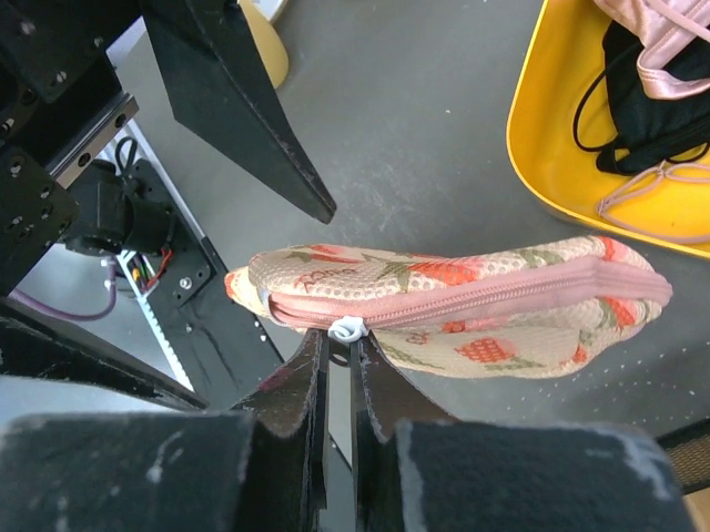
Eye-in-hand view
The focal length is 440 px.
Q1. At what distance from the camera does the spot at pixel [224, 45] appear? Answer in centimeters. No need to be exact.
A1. 12 cm.

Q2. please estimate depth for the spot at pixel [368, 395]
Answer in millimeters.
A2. The depth is 85 mm.

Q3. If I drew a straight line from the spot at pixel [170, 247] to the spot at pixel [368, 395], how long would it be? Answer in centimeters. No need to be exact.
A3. approx 49 cm

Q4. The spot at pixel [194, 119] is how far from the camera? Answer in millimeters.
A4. That's 164 mm.

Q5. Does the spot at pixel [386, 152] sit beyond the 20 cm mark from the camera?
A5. yes

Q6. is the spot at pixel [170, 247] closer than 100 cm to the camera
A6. yes

